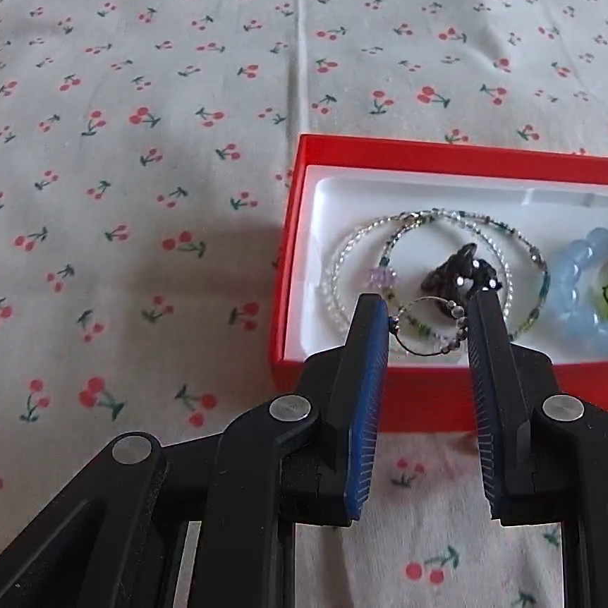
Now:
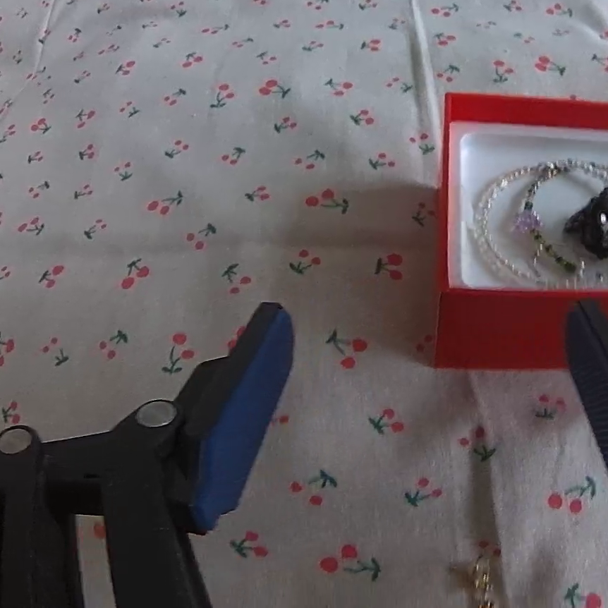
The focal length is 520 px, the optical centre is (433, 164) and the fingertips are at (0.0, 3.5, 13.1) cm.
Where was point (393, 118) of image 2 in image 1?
[260, 152]
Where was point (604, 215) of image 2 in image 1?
[461, 277]
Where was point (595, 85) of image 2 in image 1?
[481, 118]
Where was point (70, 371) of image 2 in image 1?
out of view
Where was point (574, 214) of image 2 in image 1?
[432, 270]
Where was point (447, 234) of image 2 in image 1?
[289, 292]
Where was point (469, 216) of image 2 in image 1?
[317, 271]
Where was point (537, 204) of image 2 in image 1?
[395, 259]
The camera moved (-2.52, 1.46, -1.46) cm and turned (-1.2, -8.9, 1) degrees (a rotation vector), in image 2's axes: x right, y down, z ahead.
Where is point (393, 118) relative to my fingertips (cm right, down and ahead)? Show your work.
Match in image 1: (260, 152)
Lens distortion: too large to triangulate
Depth by eye ≈ 27.3 cm
Right of the camera = (x - centre x) × depth / focal length = (393 - 433) × 27.3 / 520 = -2.1 cm
Down from the camera = (y - centre y) × depth / focal length = (118 - 164) × 27.3 / 520 = -2.4 cm
Offset = (right, down, depth) - fingertips = (-2.1, -2.4, 27.3) - (0.0, 3.5, 13.1) = (-2.1, -5.9, 14.2) cm
Between the fingers? no
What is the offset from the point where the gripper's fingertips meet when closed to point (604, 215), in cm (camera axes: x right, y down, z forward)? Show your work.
Match in image 1: (461, 277)
Lens distortion: too large to triangulate
Depth by eye ≈ 17.9 cm
Right of the camera ≈ 6.2 cm
Down from the camera ≈ 1.8 cm
Offset = (right, down, depth) - fingertips = (6.2, 1.8, 17.9) - (0.0, 3.5, 13.1) = (6.2, -1.7, 4.8) cm
Between the fingers? no
